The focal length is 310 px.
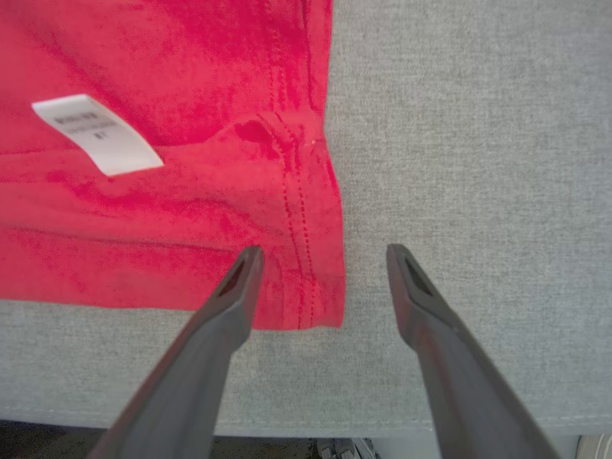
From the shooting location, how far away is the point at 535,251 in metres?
0.130

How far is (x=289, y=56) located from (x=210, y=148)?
5.3 cm

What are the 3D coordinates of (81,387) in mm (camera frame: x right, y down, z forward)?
(-102, 71, 140)

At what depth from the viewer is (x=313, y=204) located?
12.0cm

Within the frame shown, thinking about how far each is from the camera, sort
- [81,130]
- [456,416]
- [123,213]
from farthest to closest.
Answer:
[123,213]
[81,130]
[456,416]

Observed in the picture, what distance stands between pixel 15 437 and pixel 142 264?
0.108 meters

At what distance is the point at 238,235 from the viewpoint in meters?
0.127

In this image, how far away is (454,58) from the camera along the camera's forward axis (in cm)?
13.3

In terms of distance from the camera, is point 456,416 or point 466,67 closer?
point 456,416

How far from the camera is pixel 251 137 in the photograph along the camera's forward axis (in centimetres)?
12.0

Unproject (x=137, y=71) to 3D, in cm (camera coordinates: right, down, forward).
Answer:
(-7.2, -6.8, 13.4)

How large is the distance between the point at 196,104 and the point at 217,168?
1.43 inches

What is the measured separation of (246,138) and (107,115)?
4.5 centimetres

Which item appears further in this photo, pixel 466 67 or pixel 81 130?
pixel 466 67

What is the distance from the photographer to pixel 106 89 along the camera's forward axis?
0.134 meters

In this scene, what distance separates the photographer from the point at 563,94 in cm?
13.1

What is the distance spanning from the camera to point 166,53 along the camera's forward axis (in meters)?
0.133

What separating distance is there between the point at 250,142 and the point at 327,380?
10.4 cm

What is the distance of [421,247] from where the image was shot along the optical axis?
5.17 inches

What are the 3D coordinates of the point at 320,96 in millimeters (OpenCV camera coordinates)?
(6, -56, 132)

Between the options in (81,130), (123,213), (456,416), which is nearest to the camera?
(456,416)

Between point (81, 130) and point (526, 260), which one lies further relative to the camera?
point (526, 260)

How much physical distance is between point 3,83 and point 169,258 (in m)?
0.108
